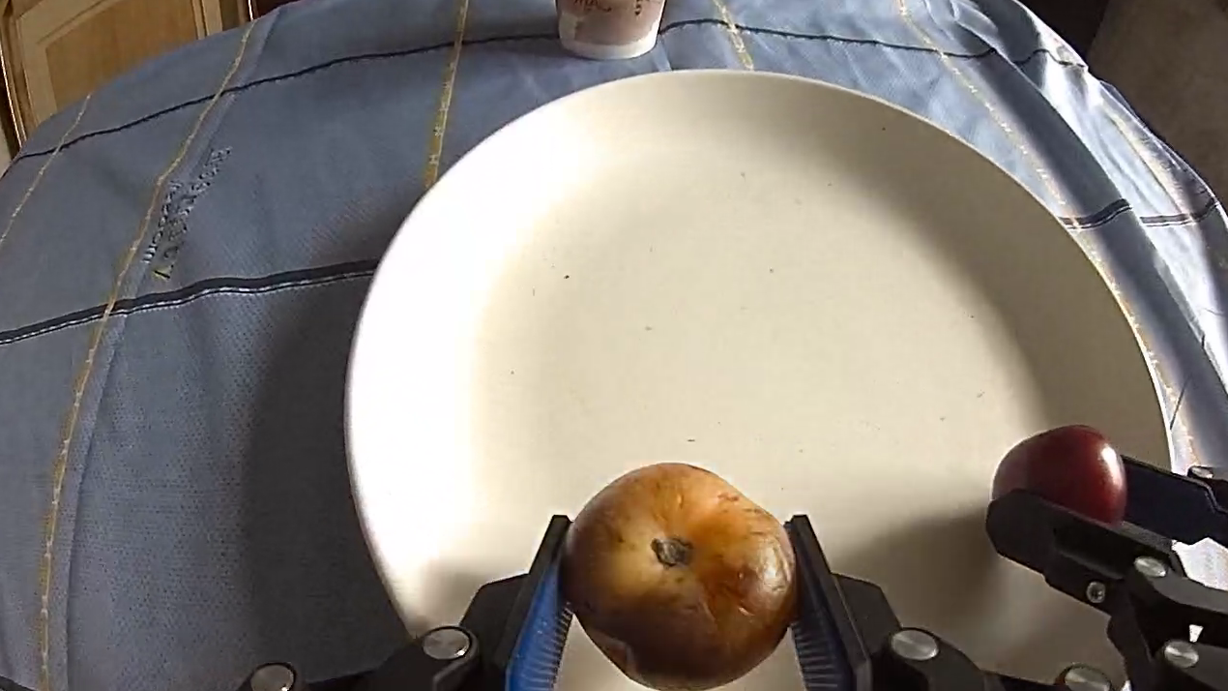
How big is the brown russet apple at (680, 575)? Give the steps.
Actual span ≈ 3.8 cm
Endpoints: (604, 652), (753, 503)
Apparent span = √((753 − 604)² + (652 − 503)²) = 211 px
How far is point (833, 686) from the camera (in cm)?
7.6
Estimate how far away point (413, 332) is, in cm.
14.7
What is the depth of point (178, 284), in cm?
17.6
